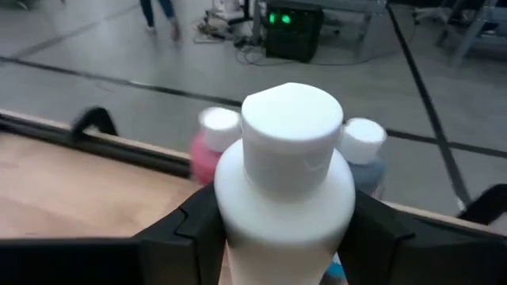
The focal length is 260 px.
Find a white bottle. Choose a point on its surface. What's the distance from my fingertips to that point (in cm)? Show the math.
Where the fingertips would meet: pixel (278, 187), depth: about 10.9 cm
White bottle: pixel (287, 182), depth: about 7.1 cm
Ahead = object depth - fingertip depth = 7.1 - 10.9 = -3.8 cm
Right of the fingertips: about -0.1 cm
Down from the fingertips: about -0.8 cm
Distance = sqrt(ahead^2 + right^2 + down^2) = sqrt((-3.8)^2 + (-0.1)^2 + (-0.8)^2) = 3.9 cm
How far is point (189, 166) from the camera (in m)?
0.352
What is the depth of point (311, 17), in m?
2.465
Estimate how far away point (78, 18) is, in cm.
328.1
